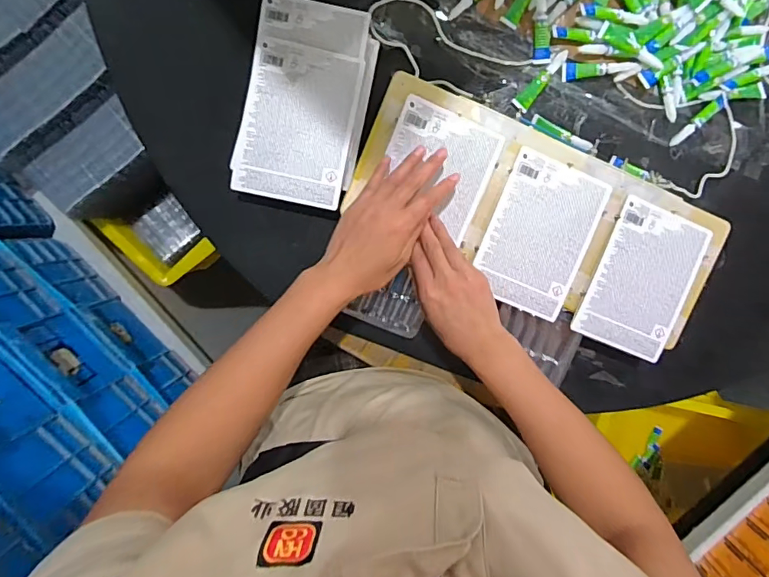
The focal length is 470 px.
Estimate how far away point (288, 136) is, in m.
0.509
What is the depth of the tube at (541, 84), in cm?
54.4
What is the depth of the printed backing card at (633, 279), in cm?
54.8
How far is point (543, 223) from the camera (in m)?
0.525
